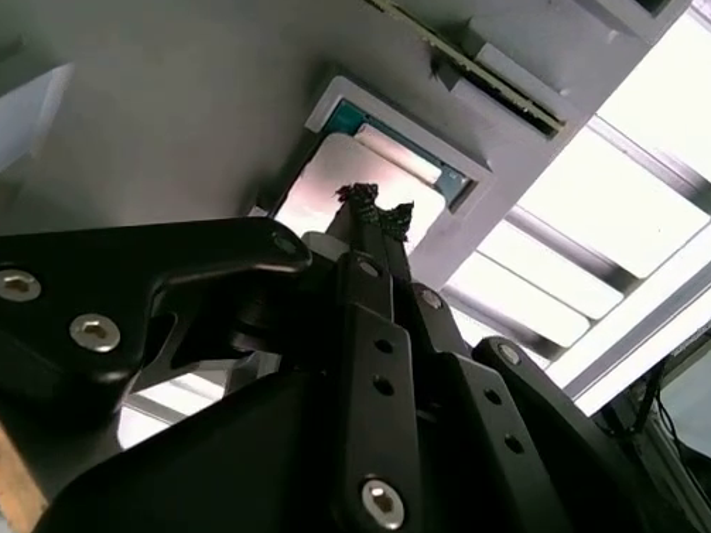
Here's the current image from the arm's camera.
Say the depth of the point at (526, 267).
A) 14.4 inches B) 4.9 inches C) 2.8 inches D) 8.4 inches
D)
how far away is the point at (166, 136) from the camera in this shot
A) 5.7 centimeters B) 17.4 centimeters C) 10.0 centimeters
B)
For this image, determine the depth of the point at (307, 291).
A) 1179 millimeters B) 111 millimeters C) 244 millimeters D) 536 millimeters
B)
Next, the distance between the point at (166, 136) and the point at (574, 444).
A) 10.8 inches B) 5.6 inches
B)
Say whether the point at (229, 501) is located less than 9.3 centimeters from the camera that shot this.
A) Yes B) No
A)
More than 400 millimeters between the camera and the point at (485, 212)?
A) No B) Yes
A)
